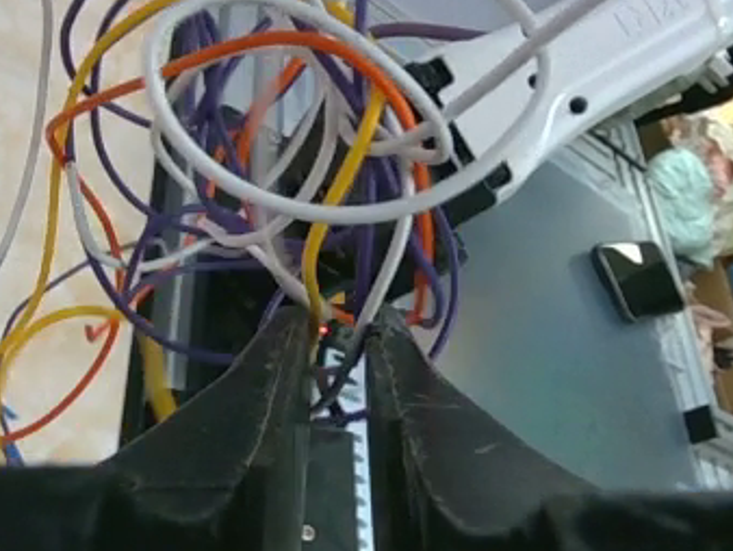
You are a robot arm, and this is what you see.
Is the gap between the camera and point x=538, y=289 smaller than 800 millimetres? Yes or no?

Yes

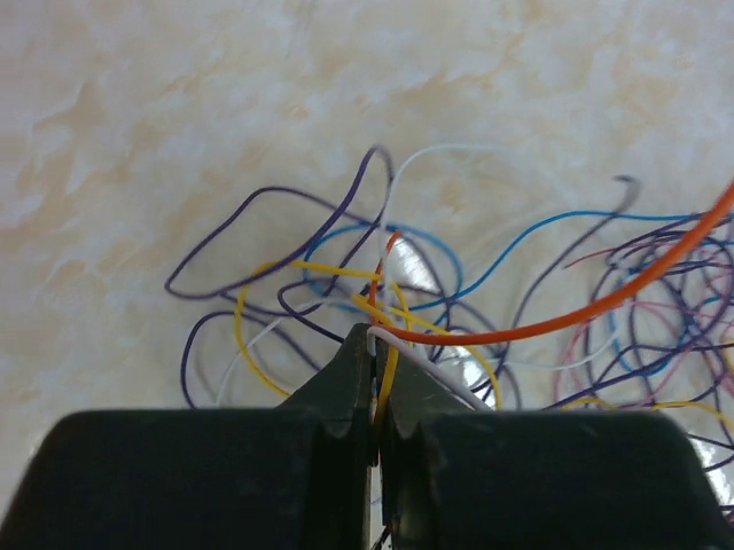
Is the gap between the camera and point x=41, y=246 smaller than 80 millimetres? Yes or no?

No

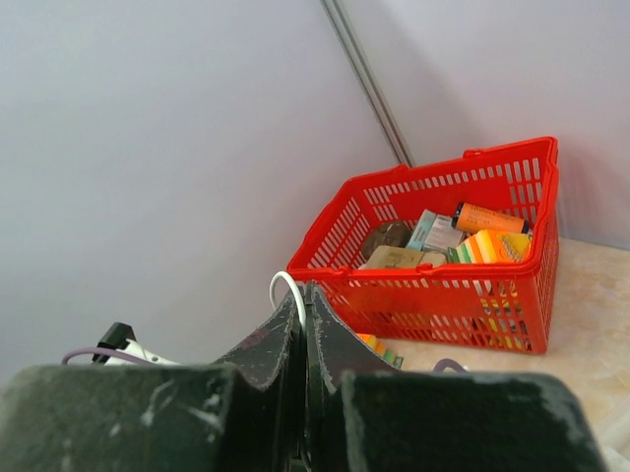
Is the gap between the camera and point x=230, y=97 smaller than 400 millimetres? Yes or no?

No

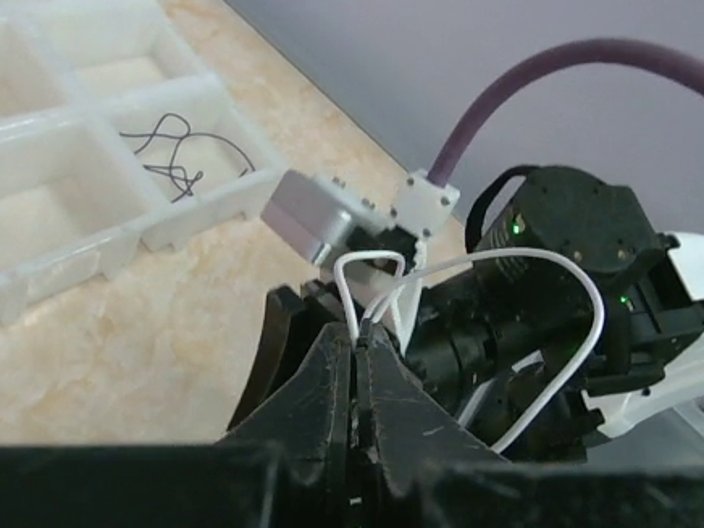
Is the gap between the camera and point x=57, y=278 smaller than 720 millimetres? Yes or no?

Yes

